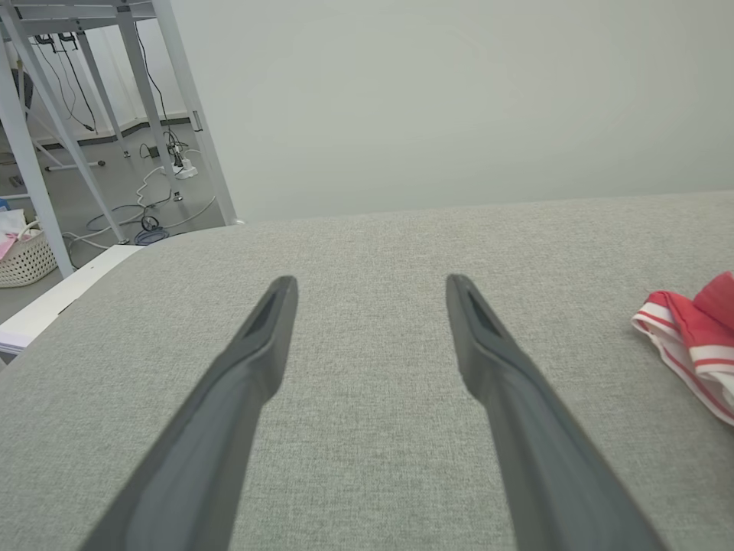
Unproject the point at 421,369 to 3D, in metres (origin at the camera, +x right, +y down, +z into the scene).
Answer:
(0.035, 0.060, 0.245)

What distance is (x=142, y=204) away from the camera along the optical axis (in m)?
1.565

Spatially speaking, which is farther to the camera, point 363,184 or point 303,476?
point 363,184

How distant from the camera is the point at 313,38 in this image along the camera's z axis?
548 mm

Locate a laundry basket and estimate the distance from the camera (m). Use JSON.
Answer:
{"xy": [4, 252], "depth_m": 1.033}

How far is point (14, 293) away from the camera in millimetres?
1111

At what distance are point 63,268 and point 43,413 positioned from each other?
38.74 inches

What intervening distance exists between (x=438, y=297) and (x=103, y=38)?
10.490 feet

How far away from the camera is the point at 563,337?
25.2 centimetres

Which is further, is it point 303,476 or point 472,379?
point 303,476

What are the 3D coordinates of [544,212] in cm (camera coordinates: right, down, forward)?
(19.5, -7.0, 41.2)

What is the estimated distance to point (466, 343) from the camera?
3.49 inches

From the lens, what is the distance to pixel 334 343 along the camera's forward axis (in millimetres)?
271

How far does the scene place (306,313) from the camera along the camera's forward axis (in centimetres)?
30.1

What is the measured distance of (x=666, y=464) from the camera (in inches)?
7.27

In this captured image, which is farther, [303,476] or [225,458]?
[303,476]

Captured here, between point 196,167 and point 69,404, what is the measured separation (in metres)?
1.915

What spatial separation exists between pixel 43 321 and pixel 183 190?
1.175m
